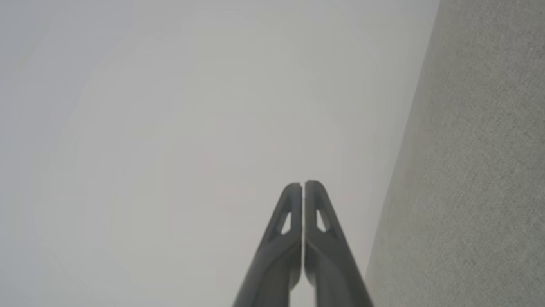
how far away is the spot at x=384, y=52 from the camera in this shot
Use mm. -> 524
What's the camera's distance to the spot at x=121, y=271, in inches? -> 31.0
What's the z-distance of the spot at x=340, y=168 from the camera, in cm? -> 62.3
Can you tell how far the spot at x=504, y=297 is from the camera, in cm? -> 18.8
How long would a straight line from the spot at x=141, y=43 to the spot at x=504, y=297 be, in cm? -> 54.4
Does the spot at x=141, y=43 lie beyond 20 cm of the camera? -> yes
